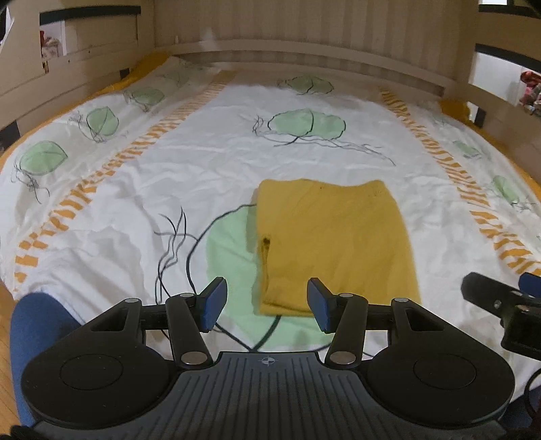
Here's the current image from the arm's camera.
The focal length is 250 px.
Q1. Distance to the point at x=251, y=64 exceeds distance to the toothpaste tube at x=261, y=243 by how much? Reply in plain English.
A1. I can't find the toothpaste tube in this picture.

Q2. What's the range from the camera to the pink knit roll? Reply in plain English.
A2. I can't answer that: there isn't a pink knit roll in the photo.

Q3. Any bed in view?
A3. Yes.

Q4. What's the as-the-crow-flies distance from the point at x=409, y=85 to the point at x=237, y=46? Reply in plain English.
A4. The vector from the point at x=409, y=85 to the point at x=237, y=46 has a length of 1.013 m.

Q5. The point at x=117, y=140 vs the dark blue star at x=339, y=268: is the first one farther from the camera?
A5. I don't see the dark blue star anywhere in the frame.

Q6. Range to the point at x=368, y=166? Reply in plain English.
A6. The camera is separated from the point at x=368, y=166 by 0.514 m.

